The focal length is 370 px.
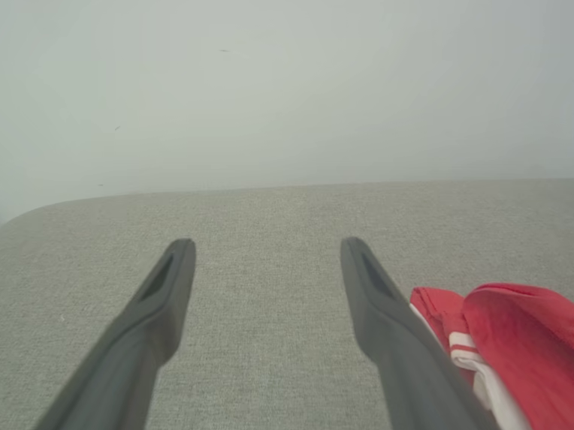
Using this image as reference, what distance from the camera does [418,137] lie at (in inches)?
27.29

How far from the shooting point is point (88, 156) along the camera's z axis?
726 millimetres

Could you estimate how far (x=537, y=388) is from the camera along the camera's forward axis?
18.5 centimetres

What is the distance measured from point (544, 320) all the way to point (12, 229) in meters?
0.557

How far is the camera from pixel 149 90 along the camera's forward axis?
2.164 ft

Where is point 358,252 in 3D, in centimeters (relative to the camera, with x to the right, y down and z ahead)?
(1.9, 1.0, 9.9)

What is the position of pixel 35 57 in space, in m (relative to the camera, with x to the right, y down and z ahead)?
(-0.440, -0.277, 0.631)

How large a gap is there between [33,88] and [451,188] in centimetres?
72.5

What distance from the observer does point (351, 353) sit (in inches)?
9.87

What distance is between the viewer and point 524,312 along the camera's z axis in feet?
0.679

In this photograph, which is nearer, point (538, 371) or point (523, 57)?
point (538, 371)

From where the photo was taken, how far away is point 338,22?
1.976ft

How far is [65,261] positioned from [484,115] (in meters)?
0.696

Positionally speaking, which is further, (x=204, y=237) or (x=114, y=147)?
(x=114, y=147)

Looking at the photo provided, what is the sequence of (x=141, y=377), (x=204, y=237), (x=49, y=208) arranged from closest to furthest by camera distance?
1. (x=141, y=377)
2. (x=204, y=237)
3. (x=49, y=208)

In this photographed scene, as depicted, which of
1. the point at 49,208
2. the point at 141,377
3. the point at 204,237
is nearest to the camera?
the point at 141,377

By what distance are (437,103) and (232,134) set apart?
375mm

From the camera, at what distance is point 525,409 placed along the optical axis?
0.563 feet

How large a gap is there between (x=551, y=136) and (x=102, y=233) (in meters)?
0.774

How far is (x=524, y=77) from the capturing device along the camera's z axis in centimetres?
63.9

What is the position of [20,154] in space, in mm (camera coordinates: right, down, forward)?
(-536, -122, 725)

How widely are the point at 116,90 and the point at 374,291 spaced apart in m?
0.705

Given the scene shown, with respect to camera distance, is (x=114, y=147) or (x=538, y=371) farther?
(x=114, y=147)
